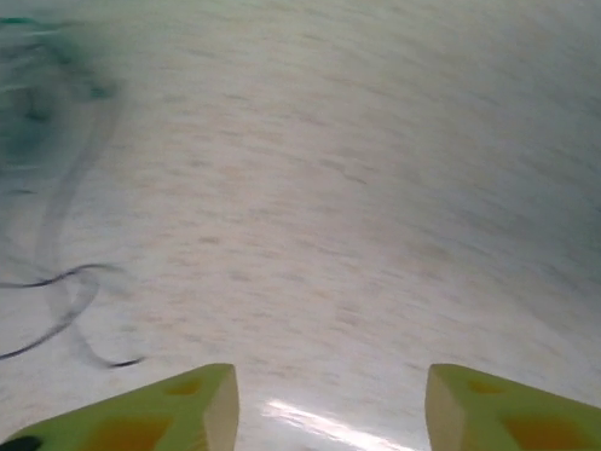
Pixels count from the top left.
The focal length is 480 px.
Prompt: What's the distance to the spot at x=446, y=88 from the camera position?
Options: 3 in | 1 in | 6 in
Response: 6 in

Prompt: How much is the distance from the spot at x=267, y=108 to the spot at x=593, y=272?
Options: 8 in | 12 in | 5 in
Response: 5 in

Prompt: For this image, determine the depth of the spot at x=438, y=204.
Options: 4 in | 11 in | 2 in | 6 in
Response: 6 in

